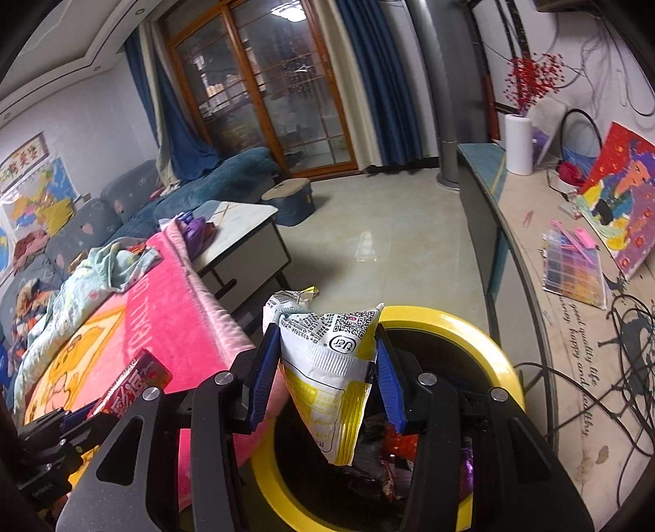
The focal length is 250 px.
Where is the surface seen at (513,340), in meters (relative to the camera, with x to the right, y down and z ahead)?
(0.408, 0.156, 0.416)

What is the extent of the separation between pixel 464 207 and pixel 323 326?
1.153 m

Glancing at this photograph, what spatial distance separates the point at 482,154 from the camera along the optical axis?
786 millimetres

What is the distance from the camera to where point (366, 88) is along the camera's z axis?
4.691ft

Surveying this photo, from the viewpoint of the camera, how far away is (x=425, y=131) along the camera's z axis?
1648 millimetres

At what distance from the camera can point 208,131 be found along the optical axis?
2.352m

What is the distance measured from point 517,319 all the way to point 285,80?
8.188ft

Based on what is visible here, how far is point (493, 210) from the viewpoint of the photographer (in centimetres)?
53.0

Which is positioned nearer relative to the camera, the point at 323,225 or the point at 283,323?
the point at 283,323

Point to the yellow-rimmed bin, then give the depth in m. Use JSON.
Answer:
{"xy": [467, 332], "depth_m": 0.232}

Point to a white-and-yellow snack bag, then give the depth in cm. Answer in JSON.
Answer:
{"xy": [332, 368], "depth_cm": 10.0}

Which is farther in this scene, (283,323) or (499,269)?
(499,269)

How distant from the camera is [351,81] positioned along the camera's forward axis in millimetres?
1463

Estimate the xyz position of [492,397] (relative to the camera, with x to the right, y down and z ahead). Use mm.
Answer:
(57, 44, 63)

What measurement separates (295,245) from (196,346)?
48.90 inches

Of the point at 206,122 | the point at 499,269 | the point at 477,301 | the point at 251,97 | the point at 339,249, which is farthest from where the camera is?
the point at 206,122

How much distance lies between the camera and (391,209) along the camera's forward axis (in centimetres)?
150.3

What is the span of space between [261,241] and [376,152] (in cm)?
134.3

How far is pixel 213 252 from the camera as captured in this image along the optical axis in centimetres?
79.4
